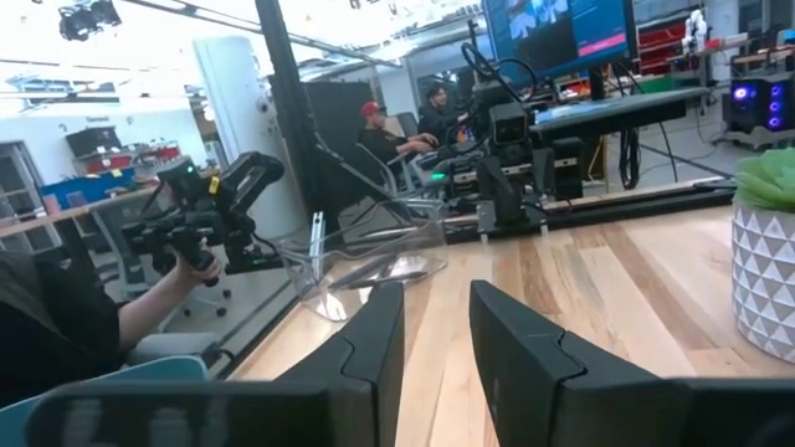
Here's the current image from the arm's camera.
What's the forward offset of the white patterned pot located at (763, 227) from the fingertips along the tool axis, in cm? Return JSON. Answer: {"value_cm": 19.6}
Exercise: find the lateral displacement from the fingertips to the white patterned pot. I need it in cm. Return JSON. Positive means left. Answer: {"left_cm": -27.3}
